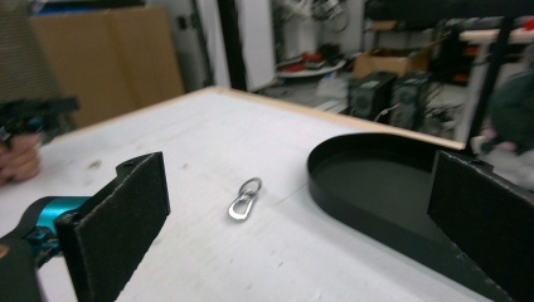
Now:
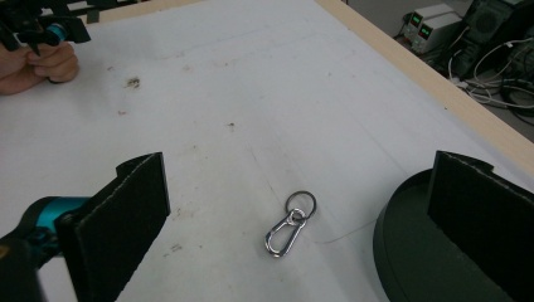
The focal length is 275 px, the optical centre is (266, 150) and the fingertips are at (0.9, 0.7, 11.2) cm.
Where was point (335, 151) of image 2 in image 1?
[267, 158]
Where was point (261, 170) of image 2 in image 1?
[215, 181]
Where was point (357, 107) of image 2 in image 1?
[274, 135]
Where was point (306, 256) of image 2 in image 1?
[263, 214]
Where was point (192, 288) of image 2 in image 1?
[177, 260]
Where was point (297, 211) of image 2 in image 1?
[248, 190]
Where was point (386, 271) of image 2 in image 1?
[327, 201]
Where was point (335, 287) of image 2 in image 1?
[291, 223]
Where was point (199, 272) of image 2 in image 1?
[181, 249]
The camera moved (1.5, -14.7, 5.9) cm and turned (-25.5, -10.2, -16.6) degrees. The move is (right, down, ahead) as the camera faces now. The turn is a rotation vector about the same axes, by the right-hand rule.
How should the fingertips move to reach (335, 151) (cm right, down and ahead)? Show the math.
Match in image 1: (267, 158)
Lens distortion: small
Corrected for the turn = (267, 158) rotated by (25.5, 10.2, 16.6) degrees = (336, 37)
Shift in y = 37 - 151 = -114 px
Pixels from centre = 37 - 150 = -113 px
Depth = (focal length * move down - pixels from centre * move ahead) / shift = (275 * (-14.7) - (-113) * 5.9) / (-114) = (-4042.5 - (-666.7)) / (-114) = -3375.8 / (-114) = 29.6 cm
Right of the camera = (x - centre x) * depth / focal length = (335 - 266) * 29.6 / 275 = 7.4 cm
Down from the camera = (y - centre y) * depth / focal length = (151 - 150) * 29.6 / 275 = 0.1 cm
From the fingertips = (right, down, depth) - fingertips = (7.4, 0.1, 29.6) - (0.9, 0.7, 11.2) = (6.5, -0.6, 18.4) cm
Between the fingers? no
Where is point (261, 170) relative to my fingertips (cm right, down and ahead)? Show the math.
Match in image 1: (215, 181)
Lens distortion: small
Corrected for the turn = (215, 181) rotated by (25.5, 10.2, 16.6) degrees = (275, 47)
Shift in y = 47 - 170 = -123 px
Pixels from centre = 47 - 150 = -103 px
Depth = (focal length * move down - pixels from centre * move ahead) / shift = (275 * (-14.7) - (-103) * 5.9) / (-123) = (-4042.5 - (-607.7)) / (-123) = -3434.8 / (-123) = 27.9 cm
Right of the camera = (x - centre x) * depth / focal length = (261 - 266) * 27.9 / 275 = -0.5 cm
Down from the camera = (y - centre y) * depth / focal length = (170 - 150) * 27.9 / 275 = 2.0 cm
From the fingertips = (right, down, depth) - fingertips = (-0.5, 2.0, 27.9) - (0.9, 0.7, 11.2) = (-1.4, 1.3, 16.7) cm
Between the fingers? no
